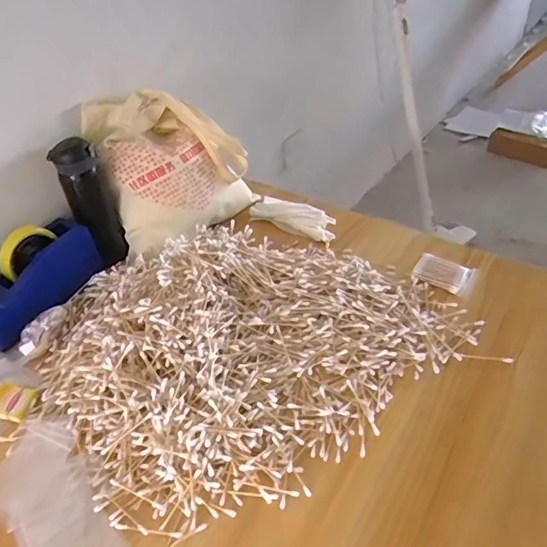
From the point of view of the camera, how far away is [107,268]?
78.1cm

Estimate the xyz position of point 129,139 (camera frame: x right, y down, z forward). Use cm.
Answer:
(-23.2, -21.6, 76.7)

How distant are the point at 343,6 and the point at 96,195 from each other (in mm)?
891

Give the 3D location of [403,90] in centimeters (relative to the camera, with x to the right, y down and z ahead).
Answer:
(34.6, -48.6, 126.5)

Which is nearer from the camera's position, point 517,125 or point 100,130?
point 100,130

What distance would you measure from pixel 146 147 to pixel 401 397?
0.535 m

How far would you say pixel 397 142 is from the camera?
152.4 centimetres

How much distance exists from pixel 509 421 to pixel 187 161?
60.3 cm

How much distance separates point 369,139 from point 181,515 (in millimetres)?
1360

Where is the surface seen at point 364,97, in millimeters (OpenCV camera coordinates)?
(270, -523, 1418)

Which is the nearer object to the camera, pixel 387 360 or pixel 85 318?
pixel 387 360

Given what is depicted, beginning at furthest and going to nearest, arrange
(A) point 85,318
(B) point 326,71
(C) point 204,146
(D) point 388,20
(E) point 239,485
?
(B) point 326,71, (D) point 388,20, (C) point 204,146, (A) point 85,318, (E) point 239,485

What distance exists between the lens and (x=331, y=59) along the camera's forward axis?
1378mm

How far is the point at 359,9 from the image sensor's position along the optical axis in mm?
1219

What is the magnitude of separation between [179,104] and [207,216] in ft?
0.621

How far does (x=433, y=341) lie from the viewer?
2.101ft

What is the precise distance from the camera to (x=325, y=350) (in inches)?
24.84

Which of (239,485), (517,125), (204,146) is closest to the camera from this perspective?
(239,485)

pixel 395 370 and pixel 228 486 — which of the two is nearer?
pixel 228 486

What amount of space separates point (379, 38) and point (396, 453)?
1059 mm

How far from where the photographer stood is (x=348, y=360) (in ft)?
2.044

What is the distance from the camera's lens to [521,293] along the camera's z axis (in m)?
0.761

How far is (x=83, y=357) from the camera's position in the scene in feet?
2.074
